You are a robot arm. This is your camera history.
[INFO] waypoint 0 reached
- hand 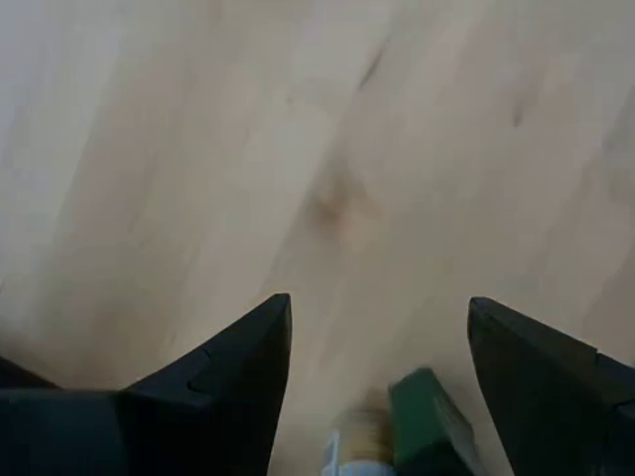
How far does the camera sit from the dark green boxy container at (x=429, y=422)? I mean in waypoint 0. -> 22 centimeters
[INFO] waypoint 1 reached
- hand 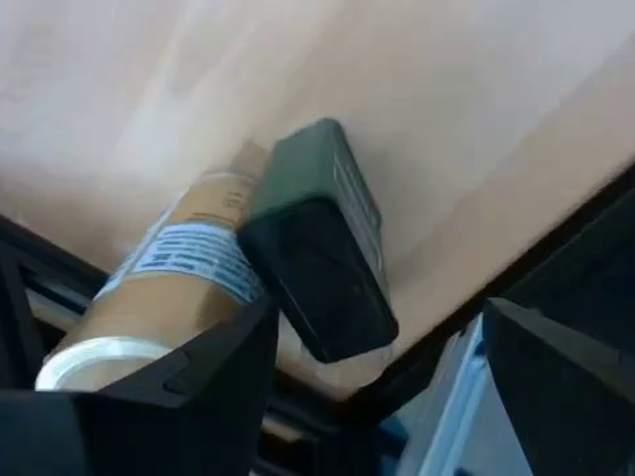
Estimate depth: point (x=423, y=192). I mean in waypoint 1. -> 20 centimeters
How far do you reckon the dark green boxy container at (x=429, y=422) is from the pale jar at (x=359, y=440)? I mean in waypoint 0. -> 5 centimeters
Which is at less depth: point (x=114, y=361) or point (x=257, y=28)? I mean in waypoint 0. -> point (x=257, y=28)
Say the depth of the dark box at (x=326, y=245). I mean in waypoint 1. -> 12 centimeters
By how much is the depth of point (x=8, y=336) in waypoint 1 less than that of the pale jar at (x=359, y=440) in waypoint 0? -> 7 centimeters
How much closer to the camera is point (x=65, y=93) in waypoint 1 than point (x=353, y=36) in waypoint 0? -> 6 centimeters
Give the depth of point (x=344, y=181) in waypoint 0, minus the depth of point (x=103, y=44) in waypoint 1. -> 9 centimeters
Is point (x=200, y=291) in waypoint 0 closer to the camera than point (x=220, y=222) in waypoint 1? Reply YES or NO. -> NO
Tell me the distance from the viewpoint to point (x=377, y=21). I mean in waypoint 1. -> 16 centimeters
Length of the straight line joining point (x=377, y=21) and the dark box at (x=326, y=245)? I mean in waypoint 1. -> 10 centimeters
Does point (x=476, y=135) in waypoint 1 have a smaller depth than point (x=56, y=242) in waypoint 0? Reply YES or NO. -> YES
